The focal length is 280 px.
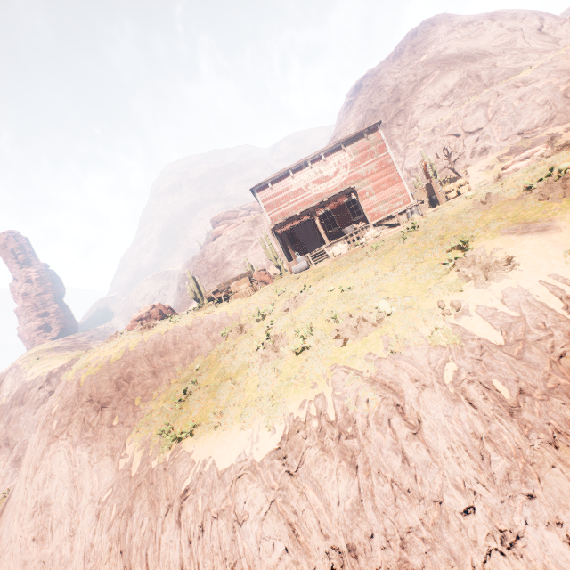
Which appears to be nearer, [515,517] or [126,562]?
[515,517]

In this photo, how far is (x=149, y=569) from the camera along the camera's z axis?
22.4ft

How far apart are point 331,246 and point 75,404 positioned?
16008 millimetres

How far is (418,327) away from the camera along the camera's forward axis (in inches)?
269

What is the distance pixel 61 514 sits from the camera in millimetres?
9258

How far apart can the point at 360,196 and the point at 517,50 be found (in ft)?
129

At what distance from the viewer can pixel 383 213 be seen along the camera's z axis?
819 inches

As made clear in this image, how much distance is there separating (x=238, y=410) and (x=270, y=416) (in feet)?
4.89

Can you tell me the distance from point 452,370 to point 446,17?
7357cm

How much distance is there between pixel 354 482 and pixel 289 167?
20134mm

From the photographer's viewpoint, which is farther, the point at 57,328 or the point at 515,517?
the point at 57,328

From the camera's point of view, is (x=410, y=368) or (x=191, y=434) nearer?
(x=410, y=368)

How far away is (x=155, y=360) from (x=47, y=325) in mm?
67973

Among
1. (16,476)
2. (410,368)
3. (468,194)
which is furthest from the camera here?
(16,476)

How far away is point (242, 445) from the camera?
7039mm

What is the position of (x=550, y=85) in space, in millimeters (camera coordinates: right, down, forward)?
(23364, -17572, 25047)

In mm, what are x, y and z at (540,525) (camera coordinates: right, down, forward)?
(3760, 3550, 4199)

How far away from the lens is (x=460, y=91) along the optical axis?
125 feet

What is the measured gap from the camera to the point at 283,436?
657 cm

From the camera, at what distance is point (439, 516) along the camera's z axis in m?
4.63

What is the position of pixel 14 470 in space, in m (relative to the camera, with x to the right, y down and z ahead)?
(-27.16, 18.66, 28.64)

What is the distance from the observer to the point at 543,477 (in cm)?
438

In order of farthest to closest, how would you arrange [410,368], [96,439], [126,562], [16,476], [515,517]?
[16,476], [96,439], [126,562], [410,368], [515,517]
